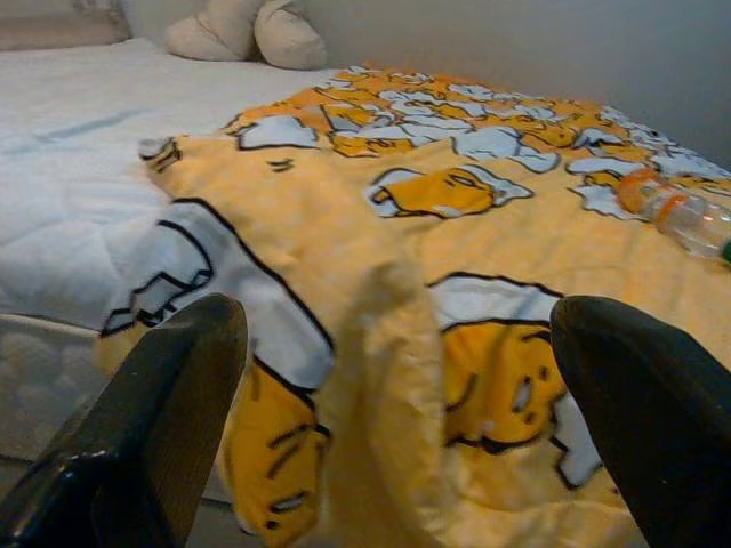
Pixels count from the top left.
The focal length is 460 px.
<question>The point at [46, 153] — depth? A rough figure will do. Write numbers in words.</question>
<answer>Fifty-eight centimetres</answer>
<question>Depth estimate for the point at [415, 481], please. A rough figure will do. Write numbers in words.</question>
<answer>Thirty-five centimetres</answer>
<question>Camera-to-point at [464, 218] range? A rough figure will do. Write numbers in words.</question>
<answer>Forty-nine centimetres</answer>
